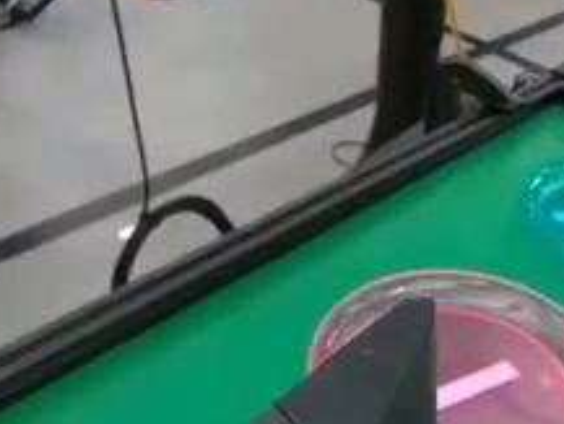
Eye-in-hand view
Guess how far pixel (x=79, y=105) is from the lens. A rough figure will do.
approx. 8 ft
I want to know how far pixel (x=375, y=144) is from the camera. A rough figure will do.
approx. 6 ft
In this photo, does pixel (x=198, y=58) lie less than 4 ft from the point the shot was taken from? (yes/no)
no
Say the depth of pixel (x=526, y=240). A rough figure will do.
approx. 2 ft
